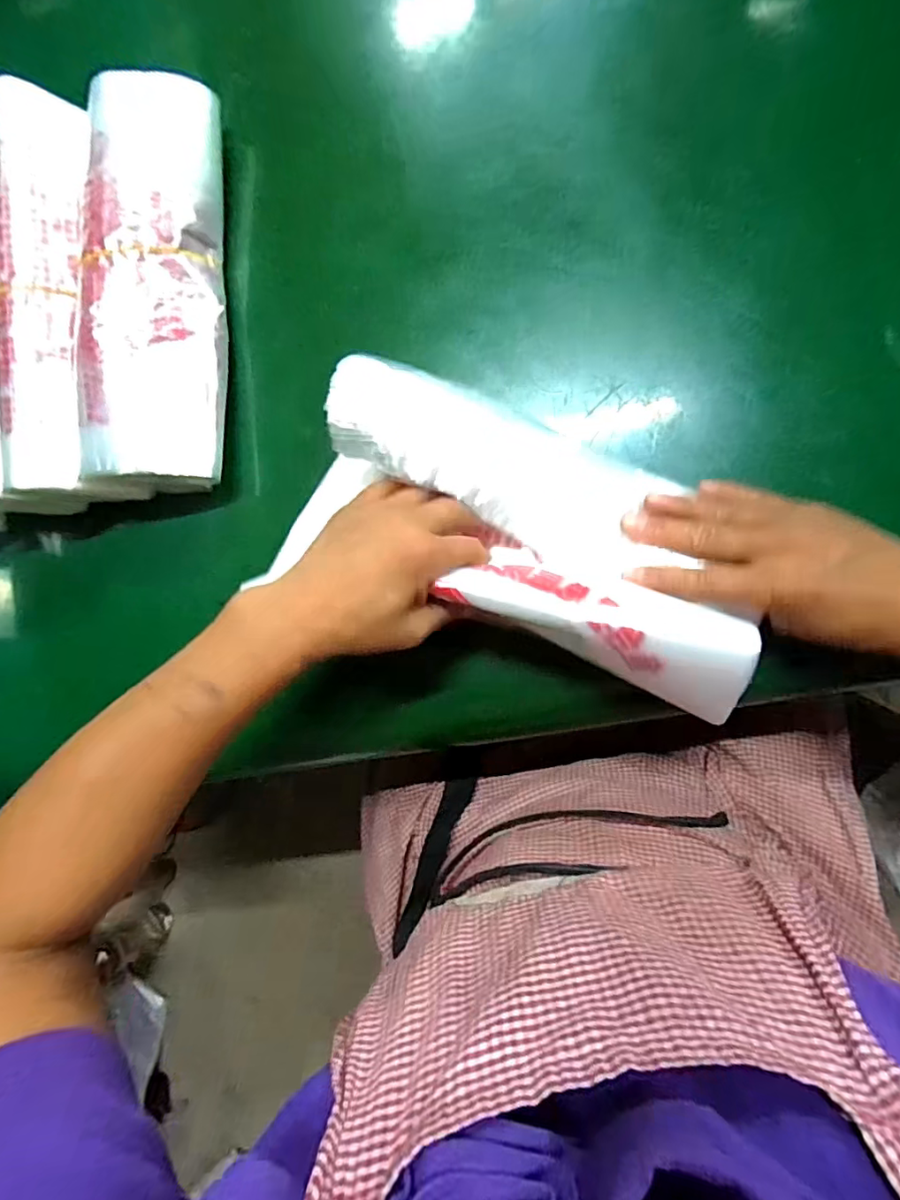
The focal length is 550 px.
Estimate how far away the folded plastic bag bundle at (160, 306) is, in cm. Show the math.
Opposite edges: (157, 71), (157, 491)
Real span ≈ 30.9 cm
Apparent span = 491 - 71 = 420 px
Depth = focal length × real span / apparent span = 550 × 30.9 / 420 = 40.5 cm
